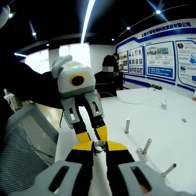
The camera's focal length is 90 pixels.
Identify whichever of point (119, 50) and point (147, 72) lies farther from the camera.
Looks like point (119, 50).
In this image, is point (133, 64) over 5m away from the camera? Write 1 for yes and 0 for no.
0
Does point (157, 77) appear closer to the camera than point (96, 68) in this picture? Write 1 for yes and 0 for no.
1
